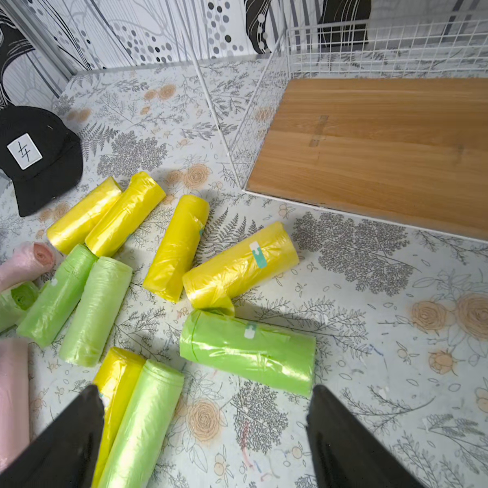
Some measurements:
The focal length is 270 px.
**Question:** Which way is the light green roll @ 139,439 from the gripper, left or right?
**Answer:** Left.

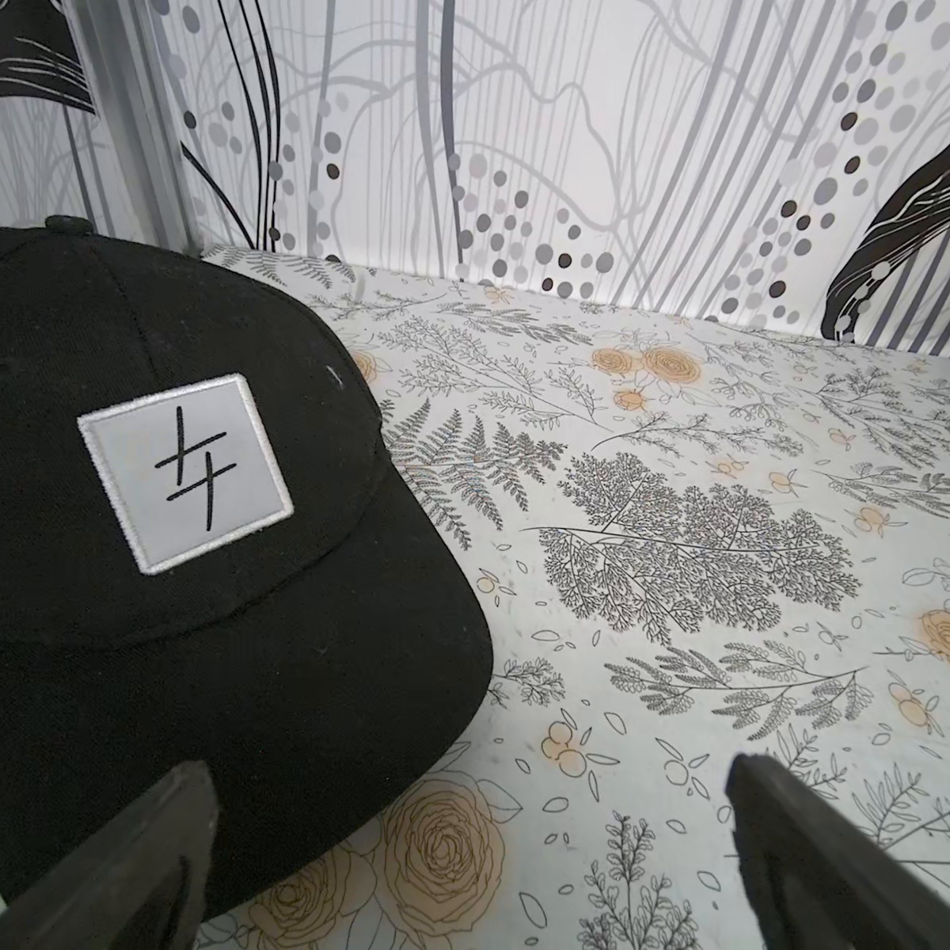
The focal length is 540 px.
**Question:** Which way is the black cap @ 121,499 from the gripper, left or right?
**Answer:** Left.

